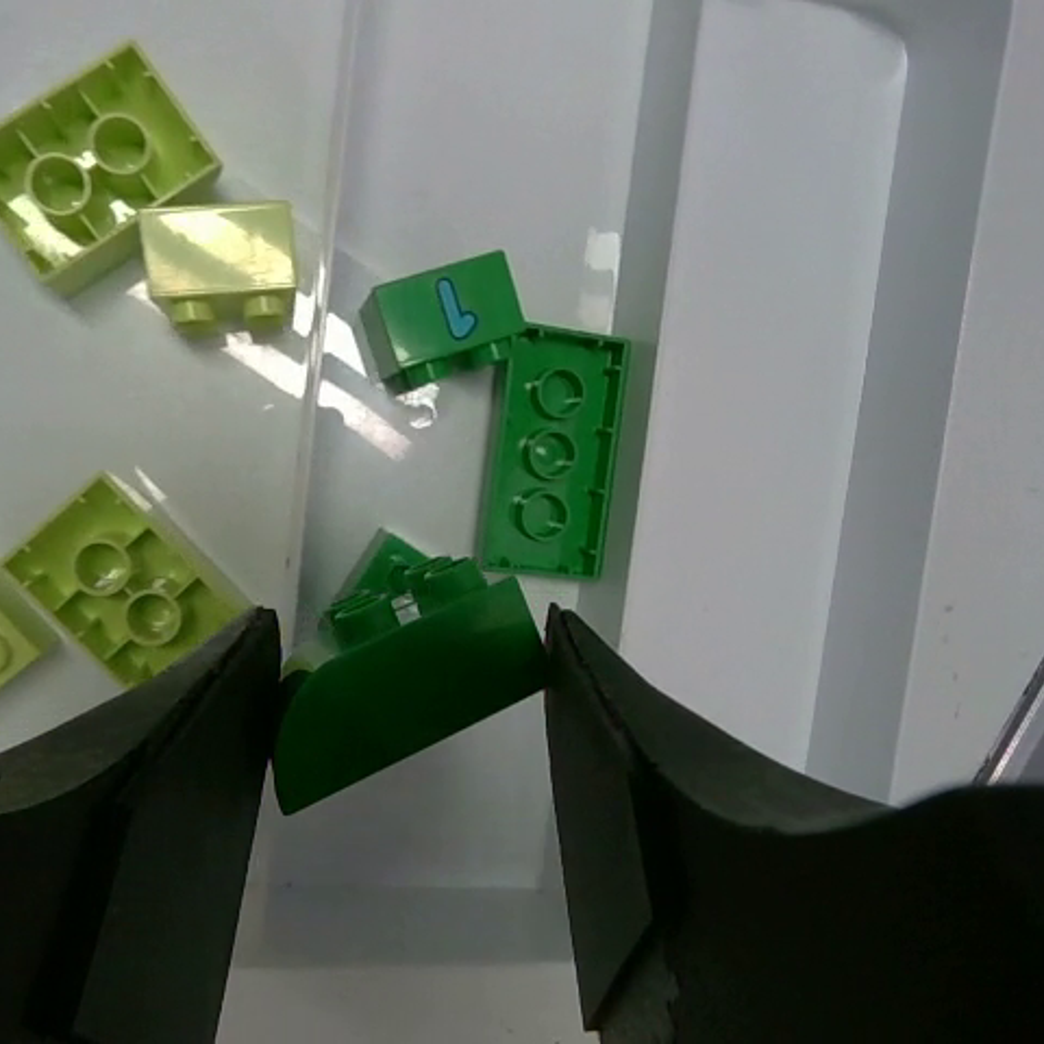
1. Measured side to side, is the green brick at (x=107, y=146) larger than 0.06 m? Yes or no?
No.
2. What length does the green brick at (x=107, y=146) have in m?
I make the green brick at (x=107, y=146) about 0.05 m.
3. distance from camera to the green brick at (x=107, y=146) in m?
I'd estimate 0.19 m.
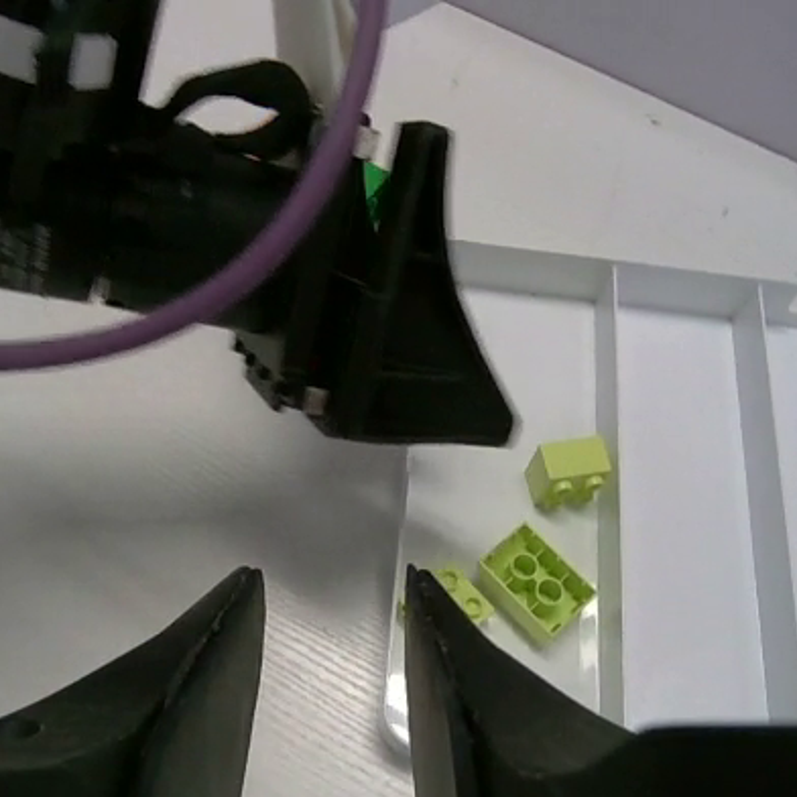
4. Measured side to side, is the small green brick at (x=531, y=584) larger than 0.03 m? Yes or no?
Yes.
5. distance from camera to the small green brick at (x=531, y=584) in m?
I'd estimate 0.37 m.
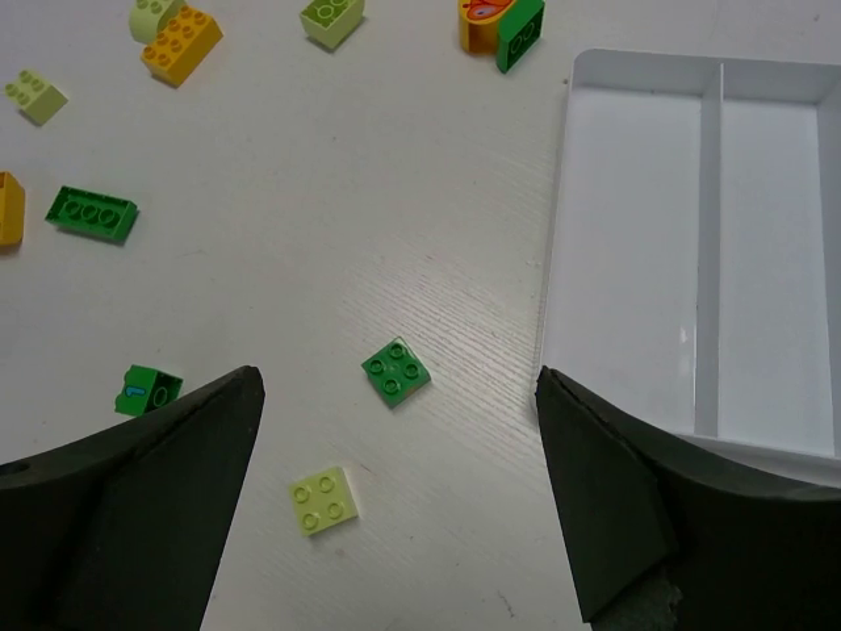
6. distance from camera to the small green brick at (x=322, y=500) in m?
I'd estimate 0.31 m.
